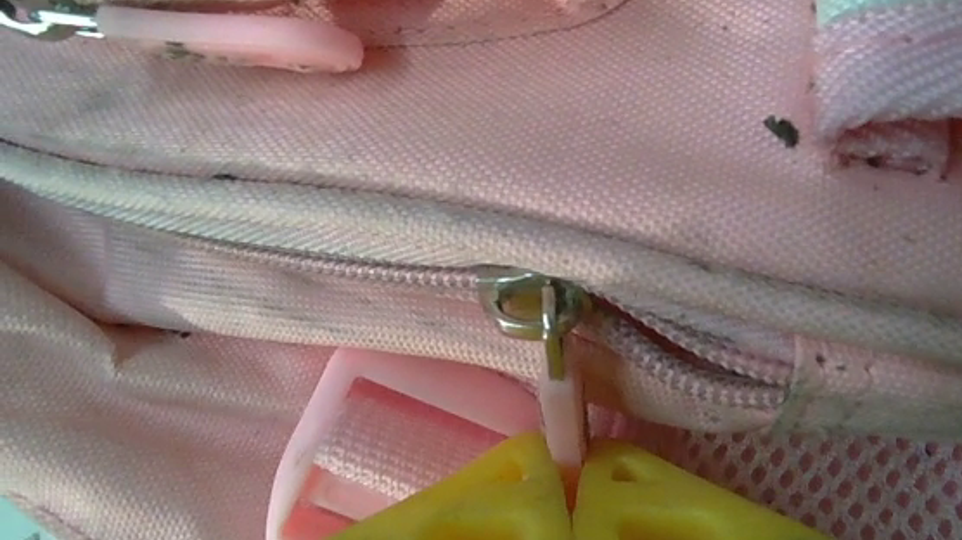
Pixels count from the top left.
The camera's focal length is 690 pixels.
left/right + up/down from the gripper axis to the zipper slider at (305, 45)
The in-plane displacement from the gripper axis to the zipper slider at (305, 45) amounts to 3.1 cm to the left and 5.5 cm up.
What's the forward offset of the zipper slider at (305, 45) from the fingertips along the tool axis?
The forward offset of the zipper slider at (305, 45) from the gripper's fingertips along the gripper's axis is 1.4 cm.
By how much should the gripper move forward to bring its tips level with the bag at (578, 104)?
The remaining forward travel before the fingers are even with the bag at (578, 104) is 1.2 cm.
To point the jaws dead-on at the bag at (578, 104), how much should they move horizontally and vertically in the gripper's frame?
To center the bag at (578, 104) on the tool axis, the gripper moves 0.1 cm to the right and 4.9 cm up.
